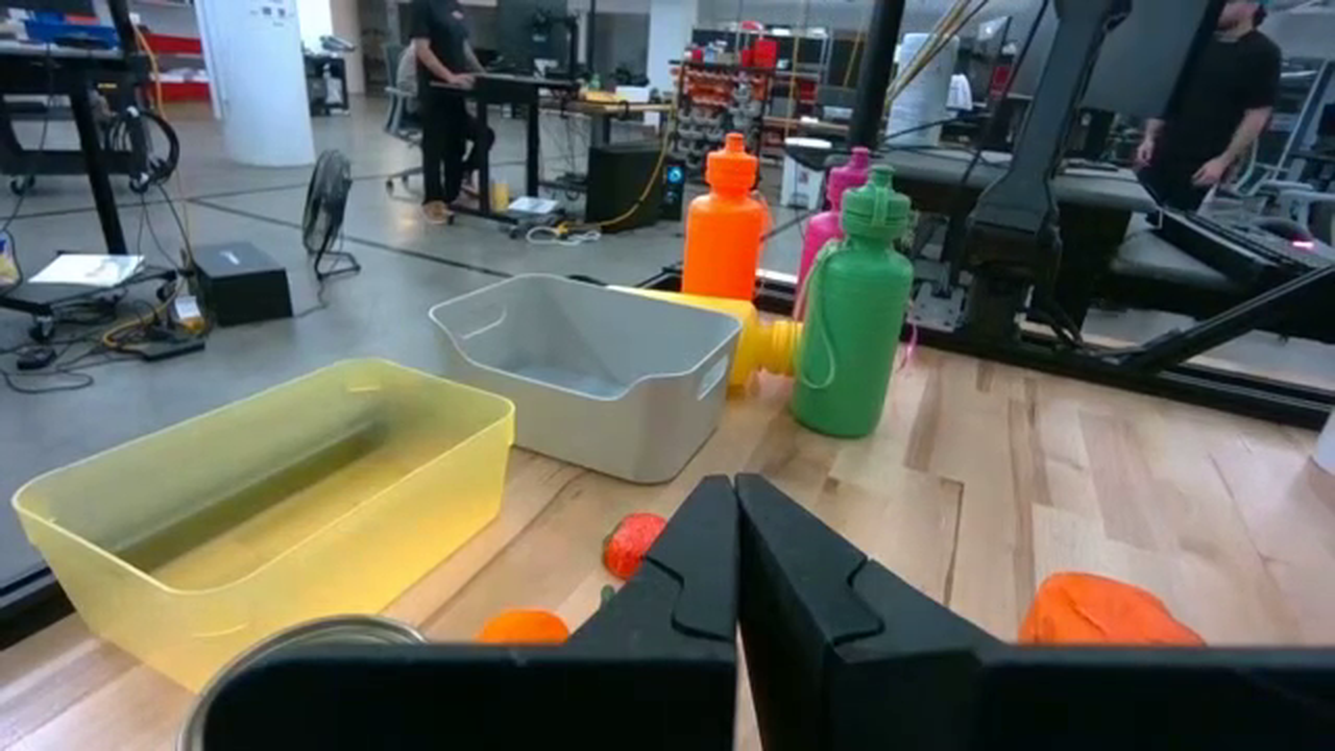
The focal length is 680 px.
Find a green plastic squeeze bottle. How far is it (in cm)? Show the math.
Position in the image: (860, 288)
Edge pixels: (830, 435), (884, 167)
Size in the image = sqrt((884 - 830)**2 + (435 - 167)**2) = 273 px
Real size ~ 19.5 cm
Depth = focal length * real size / size in the image = 680 * 19.5 / 273 = 48.6 cm
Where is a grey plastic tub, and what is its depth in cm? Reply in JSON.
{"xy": [605, 357], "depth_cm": 55.6}
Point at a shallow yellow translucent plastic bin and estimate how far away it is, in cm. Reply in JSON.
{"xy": [261, 520], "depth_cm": 36.2}
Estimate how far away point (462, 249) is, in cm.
413.5
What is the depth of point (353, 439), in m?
0.415
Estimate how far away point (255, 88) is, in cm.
468.8
